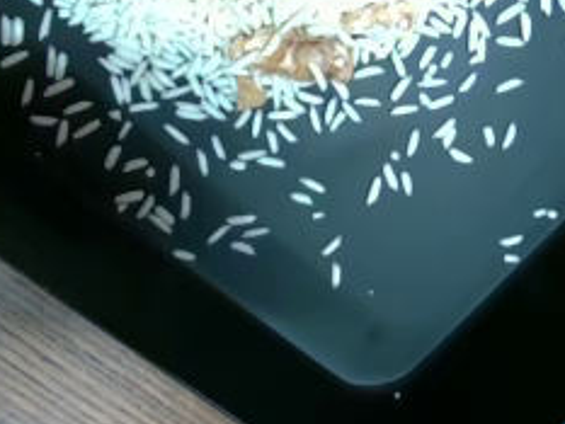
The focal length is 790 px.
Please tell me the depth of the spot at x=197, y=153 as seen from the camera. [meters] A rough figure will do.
about 0.19 meters

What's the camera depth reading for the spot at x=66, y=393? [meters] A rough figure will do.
about 0.21 meters

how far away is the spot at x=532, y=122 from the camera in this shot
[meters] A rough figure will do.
about 0.20 meters

